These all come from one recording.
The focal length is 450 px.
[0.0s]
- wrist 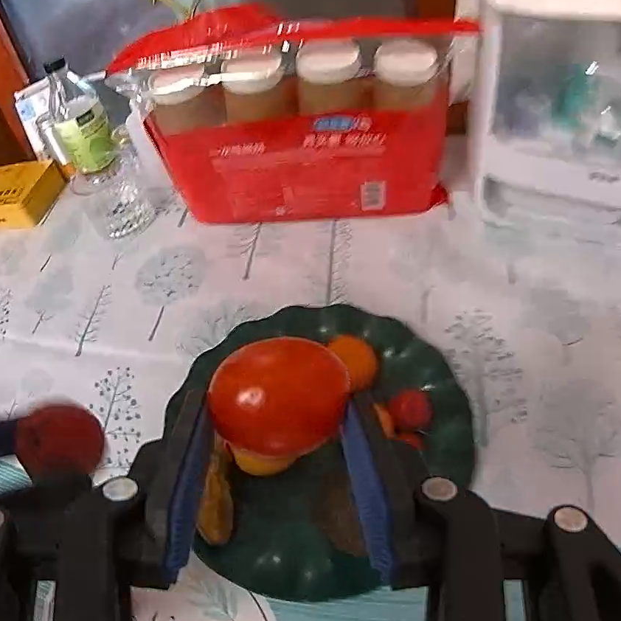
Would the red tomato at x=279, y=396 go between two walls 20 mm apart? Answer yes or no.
no
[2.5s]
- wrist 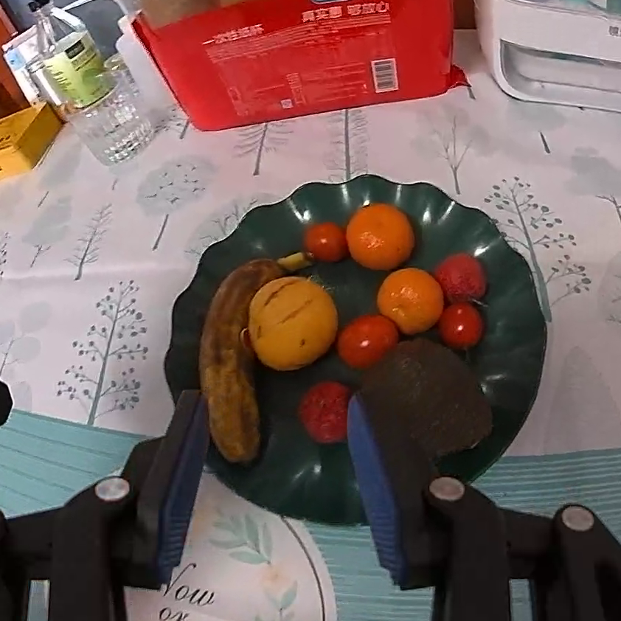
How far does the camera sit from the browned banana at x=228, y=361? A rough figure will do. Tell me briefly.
260 mm from the camera.
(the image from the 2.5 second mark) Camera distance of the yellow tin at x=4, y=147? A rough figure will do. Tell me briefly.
The camera is 517 mm from the yellow tin at x=4, y=147.
